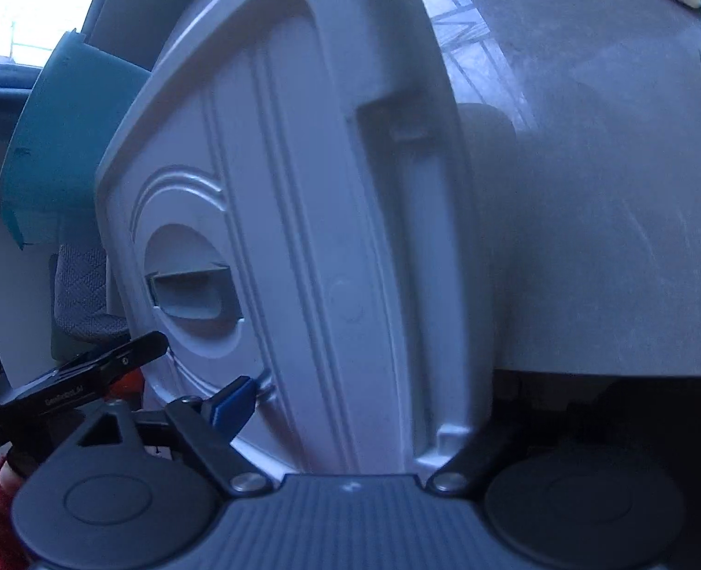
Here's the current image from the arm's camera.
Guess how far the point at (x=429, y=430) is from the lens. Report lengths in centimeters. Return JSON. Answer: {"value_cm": 8.0}
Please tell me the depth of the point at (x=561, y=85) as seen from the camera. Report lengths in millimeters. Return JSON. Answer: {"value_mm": 79}
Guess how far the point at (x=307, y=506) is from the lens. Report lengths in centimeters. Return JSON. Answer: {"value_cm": 4.7}
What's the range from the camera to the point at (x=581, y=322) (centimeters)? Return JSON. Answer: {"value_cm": 7.5}
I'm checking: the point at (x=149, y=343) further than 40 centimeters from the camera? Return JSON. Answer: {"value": false}
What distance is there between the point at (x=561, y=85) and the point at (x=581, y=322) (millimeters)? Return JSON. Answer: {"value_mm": 73}
